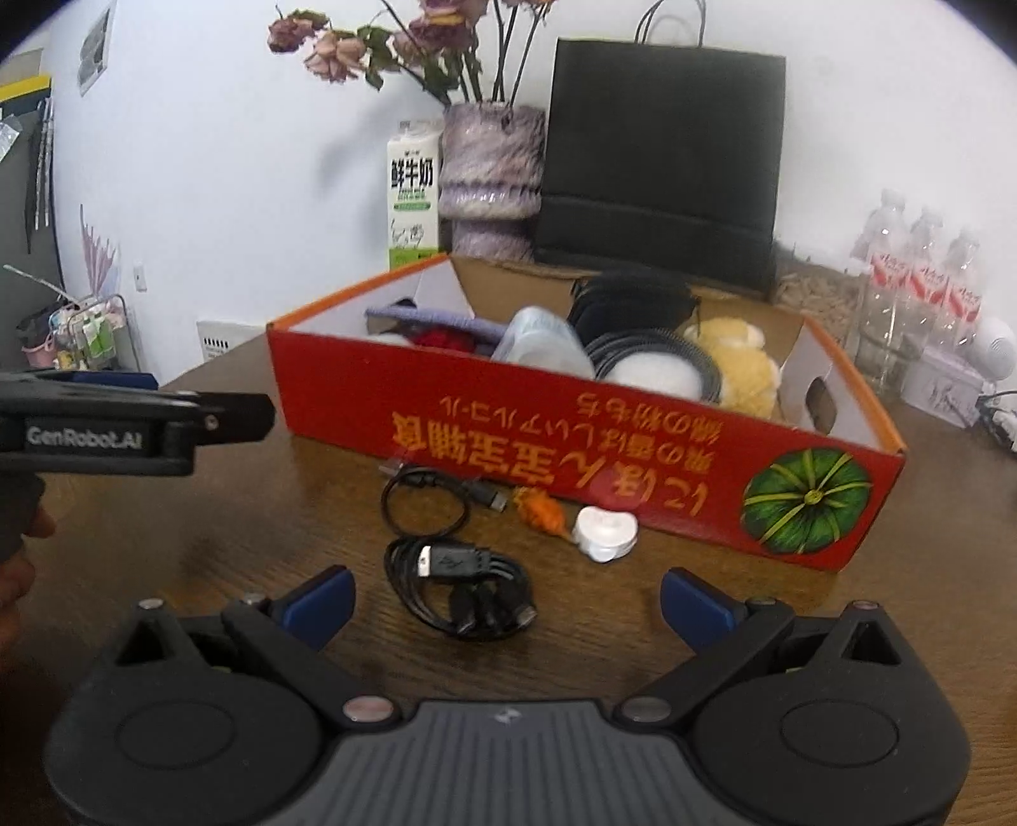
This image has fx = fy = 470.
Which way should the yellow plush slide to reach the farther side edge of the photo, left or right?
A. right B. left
B

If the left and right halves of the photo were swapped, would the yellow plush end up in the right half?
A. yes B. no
B

